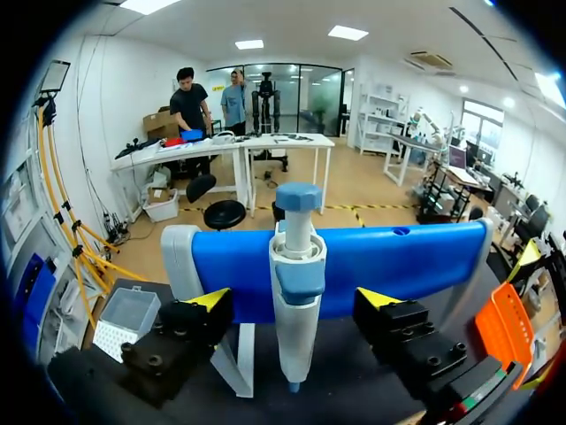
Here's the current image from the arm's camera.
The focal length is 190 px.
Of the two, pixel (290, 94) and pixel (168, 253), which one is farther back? pixel (290, 94)
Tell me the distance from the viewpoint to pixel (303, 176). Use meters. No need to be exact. 2.7 m
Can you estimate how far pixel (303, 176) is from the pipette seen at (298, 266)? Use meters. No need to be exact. 2.7 m
